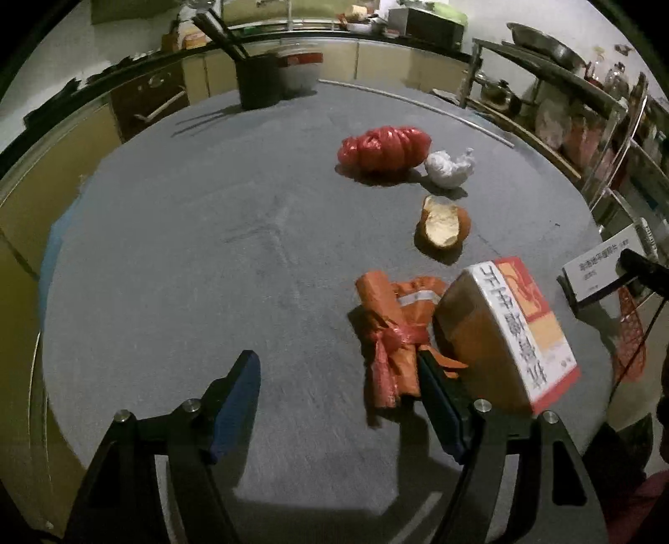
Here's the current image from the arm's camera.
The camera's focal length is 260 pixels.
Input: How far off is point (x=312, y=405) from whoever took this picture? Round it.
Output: 12 cm.
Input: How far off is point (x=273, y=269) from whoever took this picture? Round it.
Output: 16 cm.
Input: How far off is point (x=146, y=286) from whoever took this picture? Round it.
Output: 15 cm.
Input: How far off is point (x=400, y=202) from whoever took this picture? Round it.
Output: 21 cm.
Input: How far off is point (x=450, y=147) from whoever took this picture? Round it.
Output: 30 cm.
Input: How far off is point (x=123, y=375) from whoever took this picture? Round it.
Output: 11 cm.
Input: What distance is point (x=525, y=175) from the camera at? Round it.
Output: It's 29 cm away.
